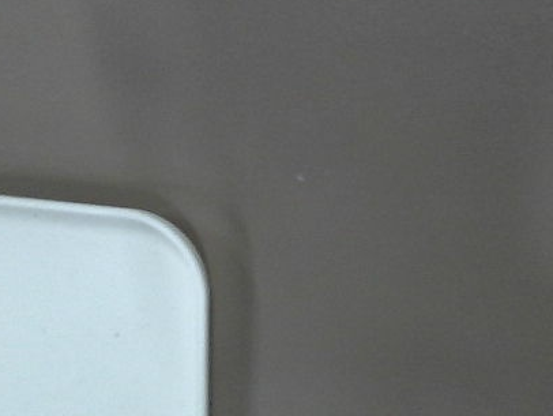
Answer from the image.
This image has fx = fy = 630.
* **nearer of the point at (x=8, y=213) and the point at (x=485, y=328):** The point at (x=485, y=328)
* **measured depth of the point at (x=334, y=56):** 23 cm
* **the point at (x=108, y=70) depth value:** 26 cm
